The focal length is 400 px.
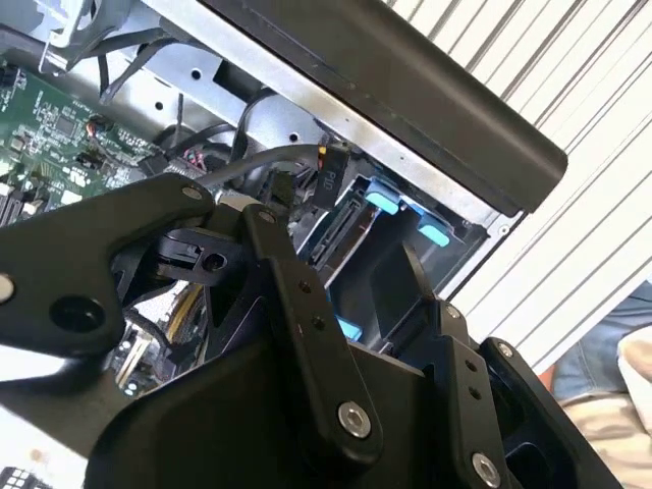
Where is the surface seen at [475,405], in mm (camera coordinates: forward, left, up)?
(80, -30, -32)

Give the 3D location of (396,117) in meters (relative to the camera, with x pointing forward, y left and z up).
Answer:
(0.162, -0.029, 0.051)

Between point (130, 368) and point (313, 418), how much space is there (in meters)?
0.37

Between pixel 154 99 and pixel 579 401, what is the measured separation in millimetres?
740

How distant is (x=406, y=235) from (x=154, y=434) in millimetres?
227

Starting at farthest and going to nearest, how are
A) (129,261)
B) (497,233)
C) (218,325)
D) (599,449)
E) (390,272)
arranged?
(599,449), (497,233), (390,272), (218,325), (129,261)

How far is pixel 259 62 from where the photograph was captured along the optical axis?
0.490 feet

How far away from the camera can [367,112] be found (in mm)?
160

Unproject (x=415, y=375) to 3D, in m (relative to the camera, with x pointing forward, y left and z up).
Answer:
(0.092, -0.021, -0.030)

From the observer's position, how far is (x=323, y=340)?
7.6 centimetres

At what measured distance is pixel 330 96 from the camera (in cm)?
15.7

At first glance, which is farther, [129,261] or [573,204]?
[573,204]

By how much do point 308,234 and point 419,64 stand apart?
0.314 feet

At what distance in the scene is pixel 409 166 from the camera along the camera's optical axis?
0.562 feet

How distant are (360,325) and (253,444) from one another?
0.19 m

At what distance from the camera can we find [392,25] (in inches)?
5.95

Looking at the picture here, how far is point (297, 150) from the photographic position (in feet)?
0.50

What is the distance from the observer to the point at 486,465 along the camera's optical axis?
67mm

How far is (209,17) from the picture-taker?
0.465ft

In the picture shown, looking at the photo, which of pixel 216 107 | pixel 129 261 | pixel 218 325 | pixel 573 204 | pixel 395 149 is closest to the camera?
pixel 129 261

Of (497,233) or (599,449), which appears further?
(599,449)

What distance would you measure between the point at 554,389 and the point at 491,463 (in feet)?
2.37

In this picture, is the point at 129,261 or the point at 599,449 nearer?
the point at 129,261
